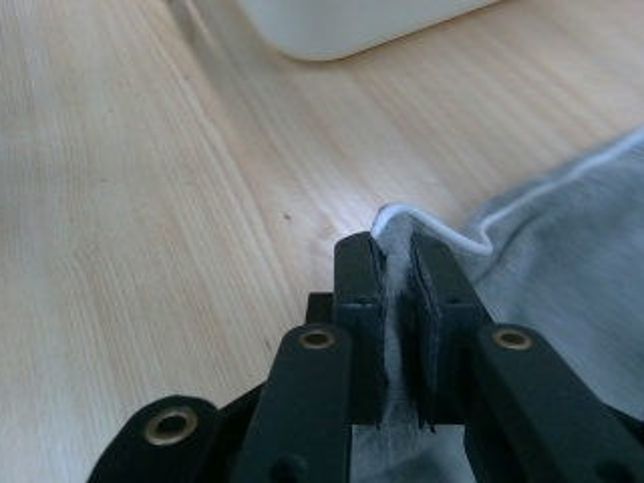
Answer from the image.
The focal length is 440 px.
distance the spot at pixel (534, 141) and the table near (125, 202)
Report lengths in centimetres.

Approximately 16.5 cm.

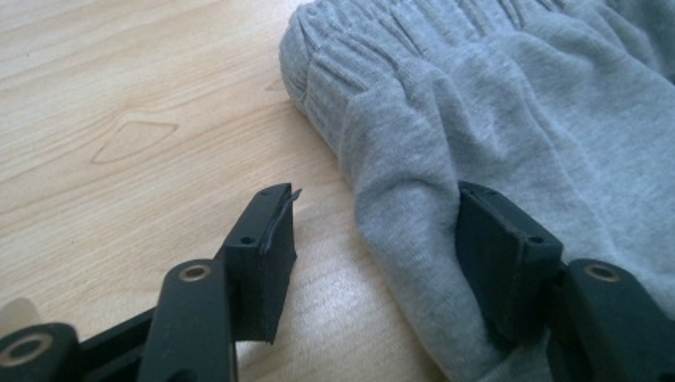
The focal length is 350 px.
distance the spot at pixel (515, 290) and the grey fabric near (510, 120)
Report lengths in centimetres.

Approximately 5.3 cm.

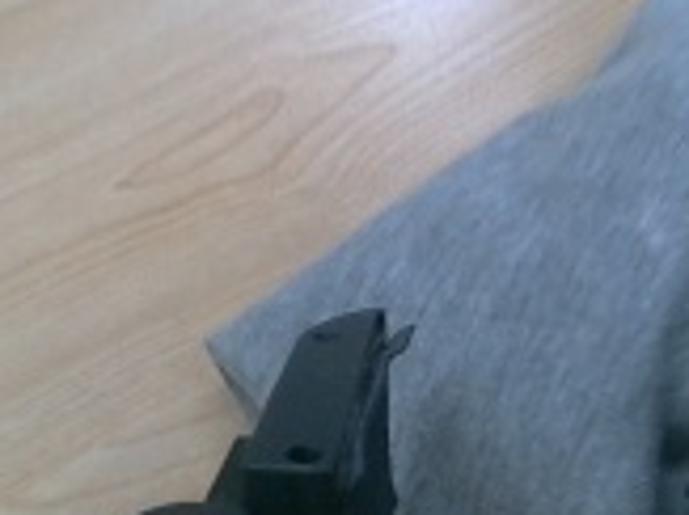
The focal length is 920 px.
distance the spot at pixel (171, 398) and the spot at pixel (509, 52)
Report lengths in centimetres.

Approximately 9.8 cm.

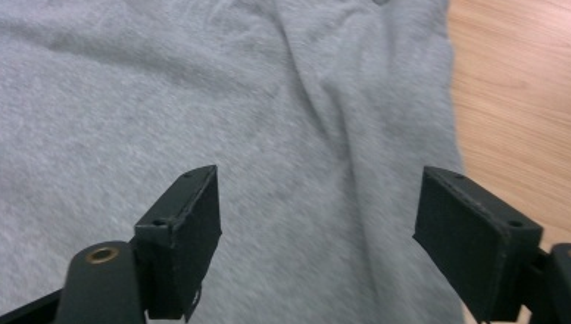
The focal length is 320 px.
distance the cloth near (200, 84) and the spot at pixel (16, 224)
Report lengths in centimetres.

Approximately 12.4 cm.

